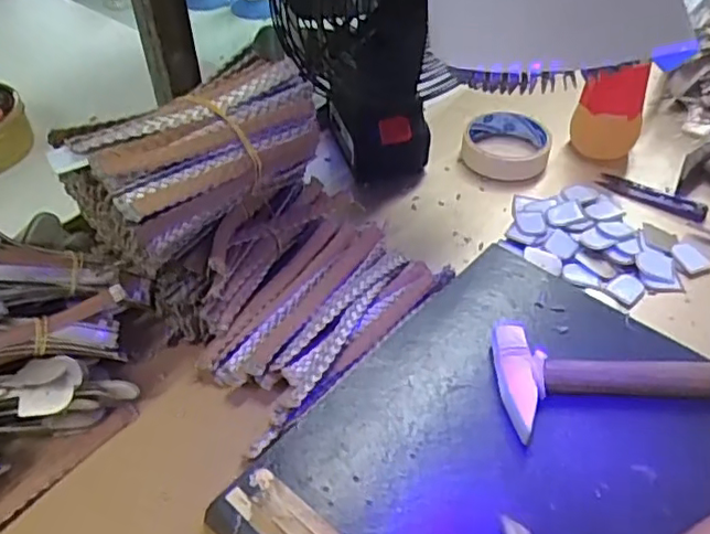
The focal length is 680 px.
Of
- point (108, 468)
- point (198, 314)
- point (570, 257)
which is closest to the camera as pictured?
point (108, 468)

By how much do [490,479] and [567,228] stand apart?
10.20 inches

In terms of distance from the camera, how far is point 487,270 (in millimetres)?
542

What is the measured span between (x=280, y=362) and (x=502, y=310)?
16.9 centimetres

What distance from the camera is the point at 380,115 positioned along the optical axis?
0.605 metres

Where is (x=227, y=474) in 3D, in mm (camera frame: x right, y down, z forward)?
(-82, 134, 437)

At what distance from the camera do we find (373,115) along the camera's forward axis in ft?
1.975

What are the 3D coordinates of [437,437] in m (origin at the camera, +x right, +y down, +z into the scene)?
(0.053, 0.110, 0.437)

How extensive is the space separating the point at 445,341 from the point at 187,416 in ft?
0.620

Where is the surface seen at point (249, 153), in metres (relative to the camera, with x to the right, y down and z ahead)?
(-0.076, -0.082, 0.490)

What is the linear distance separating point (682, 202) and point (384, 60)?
0.308m

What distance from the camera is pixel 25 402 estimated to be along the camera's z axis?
429 millimetres

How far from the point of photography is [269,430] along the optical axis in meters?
0.450

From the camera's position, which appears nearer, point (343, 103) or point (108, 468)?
point (108, 468)

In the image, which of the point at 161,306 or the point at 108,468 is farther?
the point at 161,306

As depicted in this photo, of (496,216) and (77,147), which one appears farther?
(496,216)

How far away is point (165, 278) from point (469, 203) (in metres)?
0.283

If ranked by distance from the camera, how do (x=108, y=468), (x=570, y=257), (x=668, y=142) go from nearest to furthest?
(x=108, y=468), (x=570, y=257), (x=668, y=142)

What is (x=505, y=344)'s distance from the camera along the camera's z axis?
460 mm

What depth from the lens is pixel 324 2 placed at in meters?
0.517

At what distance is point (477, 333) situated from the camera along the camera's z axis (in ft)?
1.619

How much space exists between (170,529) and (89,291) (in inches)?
7.26

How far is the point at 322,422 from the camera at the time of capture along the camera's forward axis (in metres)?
0.442
